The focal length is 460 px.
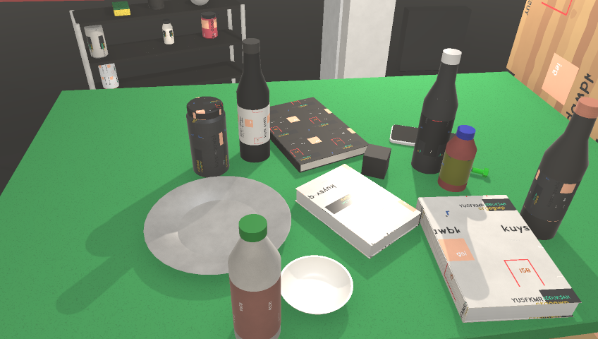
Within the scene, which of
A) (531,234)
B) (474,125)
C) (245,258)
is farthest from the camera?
(474,125)

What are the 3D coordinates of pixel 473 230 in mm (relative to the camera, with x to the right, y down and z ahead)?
(269, 94, 707)

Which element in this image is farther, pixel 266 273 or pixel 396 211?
pixel 396 211

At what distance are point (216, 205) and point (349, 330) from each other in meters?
0.316

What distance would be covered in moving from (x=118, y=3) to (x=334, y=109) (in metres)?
1.223

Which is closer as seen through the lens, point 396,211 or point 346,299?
point 346,299

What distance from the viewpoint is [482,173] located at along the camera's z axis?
0.869m

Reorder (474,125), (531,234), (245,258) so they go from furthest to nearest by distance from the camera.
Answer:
(474,125) → (531,234) → (245,258)

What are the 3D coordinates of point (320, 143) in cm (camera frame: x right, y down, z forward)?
(4.3, -5.3, 92.2)

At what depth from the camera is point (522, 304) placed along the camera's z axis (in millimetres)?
595

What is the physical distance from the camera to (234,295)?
1.715ft

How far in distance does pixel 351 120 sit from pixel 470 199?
356 millimetres

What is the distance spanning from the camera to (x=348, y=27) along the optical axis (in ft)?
8.218

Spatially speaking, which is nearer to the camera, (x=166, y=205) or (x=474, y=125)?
(x=166, y=205)

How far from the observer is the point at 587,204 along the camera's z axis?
814 mm

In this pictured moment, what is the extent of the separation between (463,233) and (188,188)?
1.500 feet

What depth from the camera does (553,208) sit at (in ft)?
2.297

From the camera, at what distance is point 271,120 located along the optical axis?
991mm

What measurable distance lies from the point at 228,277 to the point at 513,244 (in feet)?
1.391

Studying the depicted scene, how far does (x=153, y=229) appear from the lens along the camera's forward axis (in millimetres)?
713

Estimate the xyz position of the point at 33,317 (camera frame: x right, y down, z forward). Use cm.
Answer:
(-34.5, 19.2, 59.6)

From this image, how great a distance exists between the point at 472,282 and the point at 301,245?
9.87 inches

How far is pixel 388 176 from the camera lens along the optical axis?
866 mm
